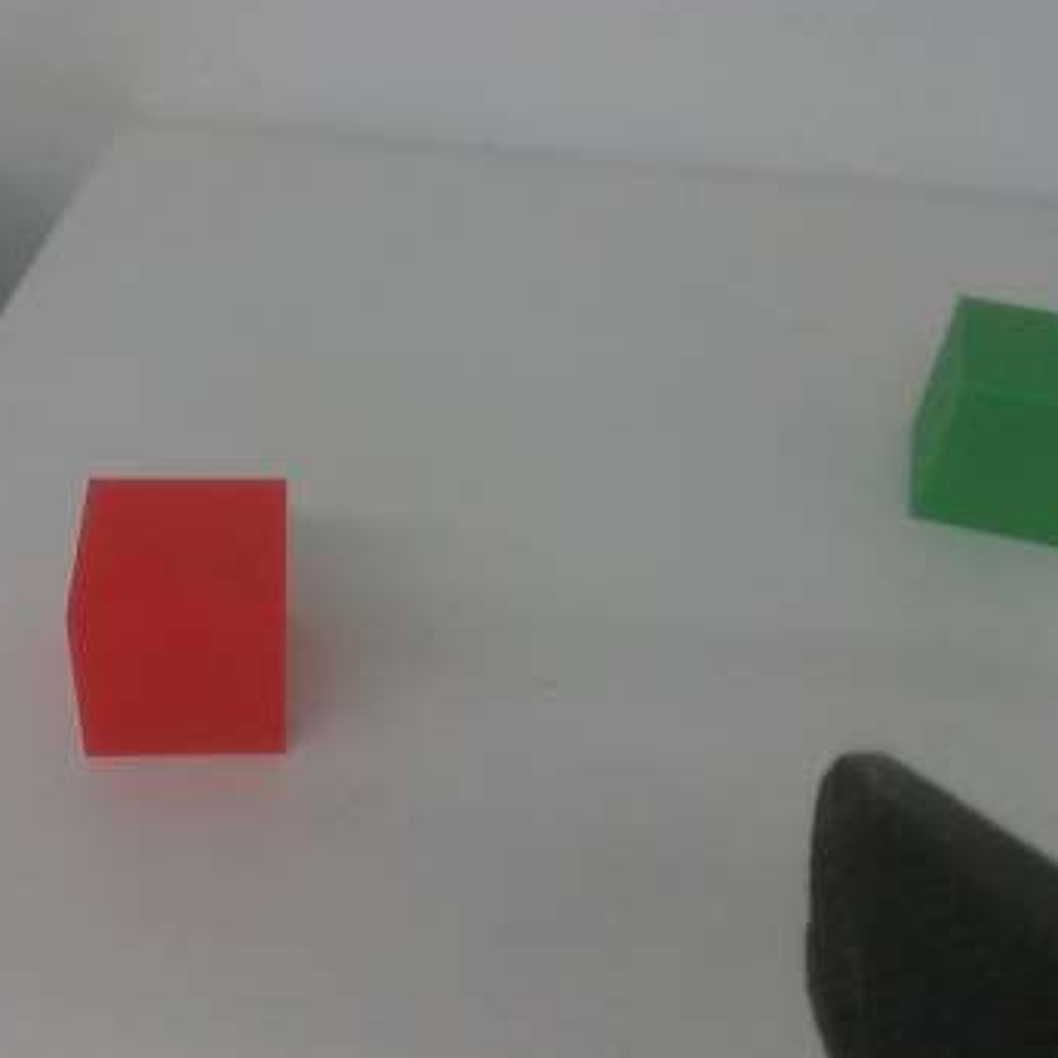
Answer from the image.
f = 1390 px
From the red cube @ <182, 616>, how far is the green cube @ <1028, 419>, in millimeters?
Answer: The red cube @ <182, 616> and the green cube @ <1028, 419> sit about 252 millimeters from each other.
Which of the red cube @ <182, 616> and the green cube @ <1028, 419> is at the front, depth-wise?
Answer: Comparing the red cube @ <182, 616> with the green cube @ <1028, 419>, the nearer to the camera is the red cube.
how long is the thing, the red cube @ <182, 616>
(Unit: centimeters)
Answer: The real-world length of the red cube @ <182, 616> comes to approximately 7.0 centimeters.
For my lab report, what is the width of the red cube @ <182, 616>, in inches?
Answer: Edge to edge, the red cube @ <182, 616> spans 2.0 inches.
